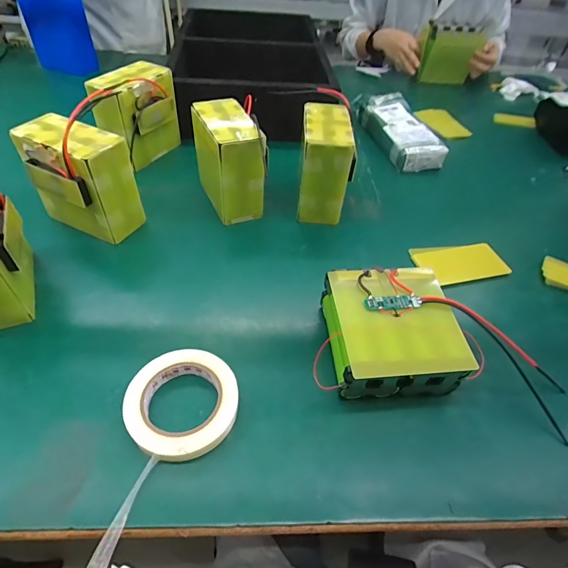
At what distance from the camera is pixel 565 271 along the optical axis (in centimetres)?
63.2

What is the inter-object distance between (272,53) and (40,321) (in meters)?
0.787

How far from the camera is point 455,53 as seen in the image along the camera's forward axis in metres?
0.995

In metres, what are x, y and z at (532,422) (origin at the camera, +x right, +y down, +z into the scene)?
(0.281, 0.157, 0.428)

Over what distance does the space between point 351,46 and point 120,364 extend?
47.62 inches

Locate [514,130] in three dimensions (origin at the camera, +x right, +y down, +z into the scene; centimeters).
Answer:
(55.5, -37.0, 90.8)

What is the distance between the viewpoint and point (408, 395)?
1.420 ft

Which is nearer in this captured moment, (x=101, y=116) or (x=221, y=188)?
(x=221, y=188)

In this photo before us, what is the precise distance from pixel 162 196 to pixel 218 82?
259mm

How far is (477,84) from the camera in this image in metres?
1.009

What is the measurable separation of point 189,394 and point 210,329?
0.306ft

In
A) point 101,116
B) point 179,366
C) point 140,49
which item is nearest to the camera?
point 179,366

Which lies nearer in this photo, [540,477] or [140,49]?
[540,477]

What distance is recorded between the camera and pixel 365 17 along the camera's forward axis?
1154 millimetres

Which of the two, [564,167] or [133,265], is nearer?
[133,265]

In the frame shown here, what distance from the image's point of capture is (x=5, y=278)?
0.432 m

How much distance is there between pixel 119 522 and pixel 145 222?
1.390ft

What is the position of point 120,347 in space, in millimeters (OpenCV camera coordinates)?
(-203, 79, 469)

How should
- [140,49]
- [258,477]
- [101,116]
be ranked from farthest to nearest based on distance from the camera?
[140,49]
[101,116]
[258,477]

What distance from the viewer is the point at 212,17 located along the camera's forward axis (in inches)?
42.88

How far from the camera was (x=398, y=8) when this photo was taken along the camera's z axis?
3.524 feet

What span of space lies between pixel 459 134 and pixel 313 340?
666 mm

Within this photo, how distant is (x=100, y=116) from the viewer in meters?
0.647
